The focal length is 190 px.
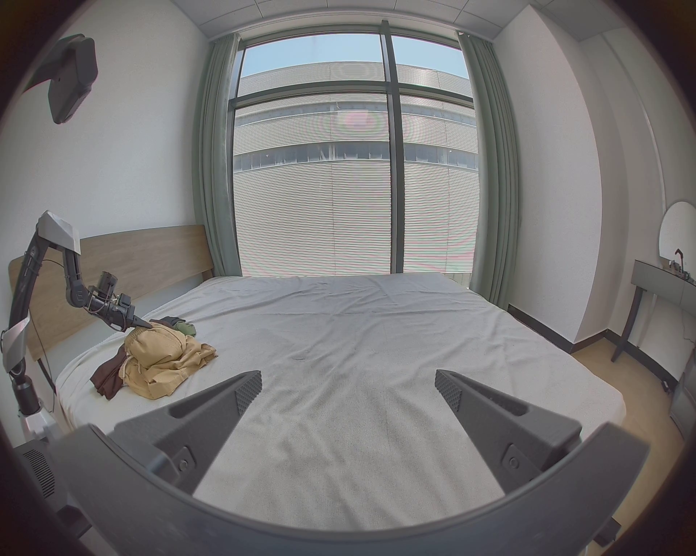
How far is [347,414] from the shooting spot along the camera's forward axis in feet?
1.15

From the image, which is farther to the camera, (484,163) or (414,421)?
(484,163)

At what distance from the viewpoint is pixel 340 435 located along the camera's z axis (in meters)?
0.30

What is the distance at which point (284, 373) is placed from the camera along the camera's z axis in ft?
1.56

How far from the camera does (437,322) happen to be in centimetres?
70.7

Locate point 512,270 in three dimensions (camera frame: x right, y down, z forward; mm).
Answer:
(1441, -73, 1317)

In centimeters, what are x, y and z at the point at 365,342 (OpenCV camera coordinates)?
(6.0, 21.5, 61.2)

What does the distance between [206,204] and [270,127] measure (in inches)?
33.92

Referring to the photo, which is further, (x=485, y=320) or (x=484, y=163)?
(x=484, y=163)

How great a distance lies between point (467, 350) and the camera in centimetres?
52.0

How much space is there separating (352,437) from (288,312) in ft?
2.07

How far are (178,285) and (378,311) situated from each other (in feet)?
4.48

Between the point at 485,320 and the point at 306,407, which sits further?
the point at 485,320

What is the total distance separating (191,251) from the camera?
3.952 feet

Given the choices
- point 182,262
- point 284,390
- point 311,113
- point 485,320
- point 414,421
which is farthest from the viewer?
point 311,113

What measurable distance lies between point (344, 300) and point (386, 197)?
1.00 metres

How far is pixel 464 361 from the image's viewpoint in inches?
18.50

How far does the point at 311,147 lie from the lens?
1.35 m

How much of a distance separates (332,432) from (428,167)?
1.72 metres

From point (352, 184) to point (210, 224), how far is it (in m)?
1.23

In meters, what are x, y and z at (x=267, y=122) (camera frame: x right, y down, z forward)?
(-0.702, -1.370, 1.282)

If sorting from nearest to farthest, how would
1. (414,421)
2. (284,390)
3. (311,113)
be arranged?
(414,421) → (284,390) → (311,113)

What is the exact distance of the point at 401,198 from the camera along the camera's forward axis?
1.35 m
